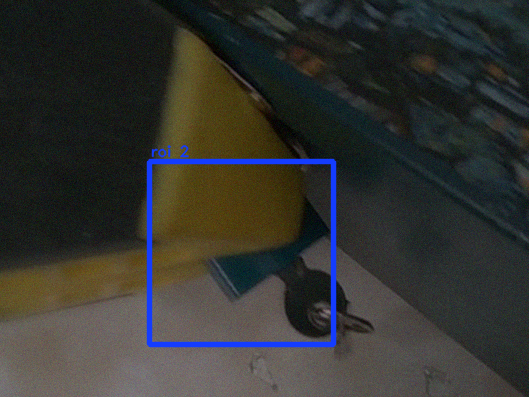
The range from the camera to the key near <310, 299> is 126 millimeters.
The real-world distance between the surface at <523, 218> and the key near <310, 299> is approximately 55 millimeters.
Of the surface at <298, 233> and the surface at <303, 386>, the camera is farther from the surface at <303, 386>.
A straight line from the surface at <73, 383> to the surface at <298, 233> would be 116 millimeters long.
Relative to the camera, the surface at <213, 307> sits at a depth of 197 millimeters.
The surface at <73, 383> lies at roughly 202 millimeters from the camera.
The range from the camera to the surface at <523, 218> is 80 millimeters.
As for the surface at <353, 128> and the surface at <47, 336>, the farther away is the surface at <47, 336>.
